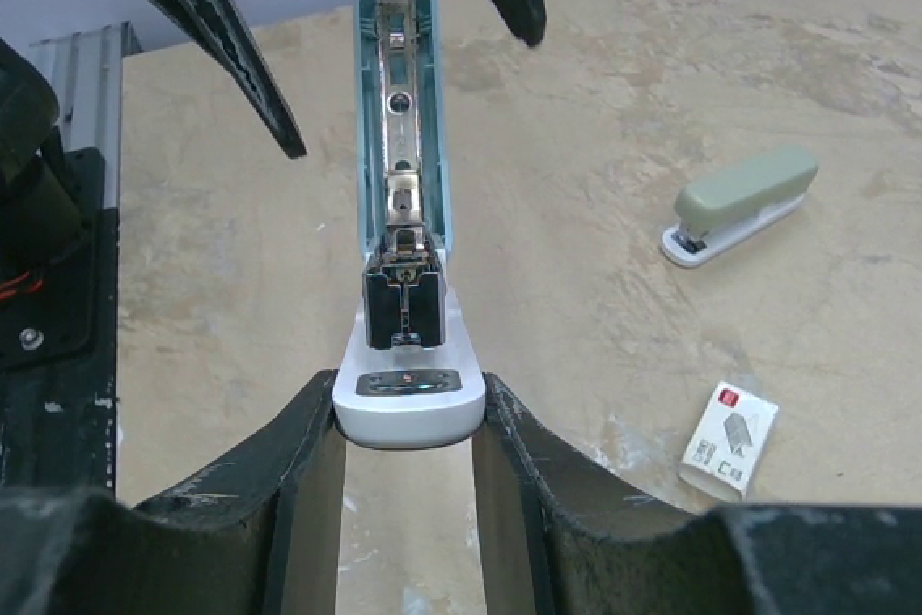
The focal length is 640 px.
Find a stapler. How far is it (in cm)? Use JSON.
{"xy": [725, 206], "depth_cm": 35.8}
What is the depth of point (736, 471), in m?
0.300
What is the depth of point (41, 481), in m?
0.342
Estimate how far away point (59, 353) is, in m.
0.384
